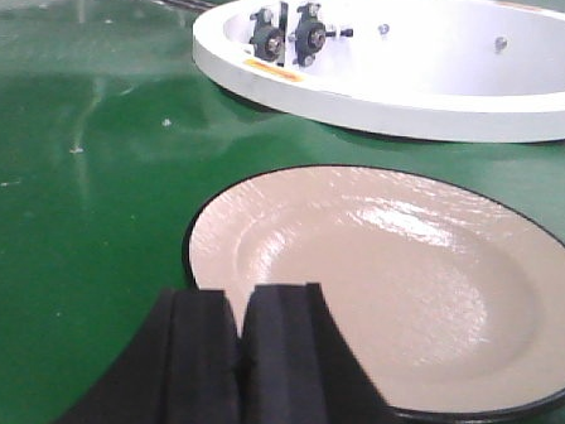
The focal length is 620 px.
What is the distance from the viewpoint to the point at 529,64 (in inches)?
41.11

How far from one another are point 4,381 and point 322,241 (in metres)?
0.20

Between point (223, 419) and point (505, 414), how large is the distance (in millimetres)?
206

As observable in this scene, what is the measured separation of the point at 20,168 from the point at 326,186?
25.2 centimetres

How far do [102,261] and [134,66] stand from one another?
42.3cm

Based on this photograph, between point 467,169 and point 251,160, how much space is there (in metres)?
0.19

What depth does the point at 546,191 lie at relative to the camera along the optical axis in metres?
0.54

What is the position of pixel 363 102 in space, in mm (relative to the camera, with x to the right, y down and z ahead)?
(77, -104, 594)

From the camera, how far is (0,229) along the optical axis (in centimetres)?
41.6

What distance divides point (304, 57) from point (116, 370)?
39.77 inches

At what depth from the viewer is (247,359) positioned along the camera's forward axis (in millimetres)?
99

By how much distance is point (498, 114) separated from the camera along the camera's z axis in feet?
1.94

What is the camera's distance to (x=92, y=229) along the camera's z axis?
1.401 feet

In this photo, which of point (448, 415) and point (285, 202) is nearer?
point (448, 415)

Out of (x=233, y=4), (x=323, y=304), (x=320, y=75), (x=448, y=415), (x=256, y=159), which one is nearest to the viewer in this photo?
(x=323, y=304)

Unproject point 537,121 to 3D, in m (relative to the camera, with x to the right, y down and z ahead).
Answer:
(0.238, -0.085, 0.605)

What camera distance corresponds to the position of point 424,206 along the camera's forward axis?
419 millimetres

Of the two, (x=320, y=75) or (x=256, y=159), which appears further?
(x=320, y=75)

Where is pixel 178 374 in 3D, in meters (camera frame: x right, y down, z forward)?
(-0.016, 0.024, 0.095)

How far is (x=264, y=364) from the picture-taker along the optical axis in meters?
0.10

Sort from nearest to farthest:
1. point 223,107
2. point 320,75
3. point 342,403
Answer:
point 342,403
point 223,107
point 320,75

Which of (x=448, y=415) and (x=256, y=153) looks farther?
(x=256, y=153)

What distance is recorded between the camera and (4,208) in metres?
0.44
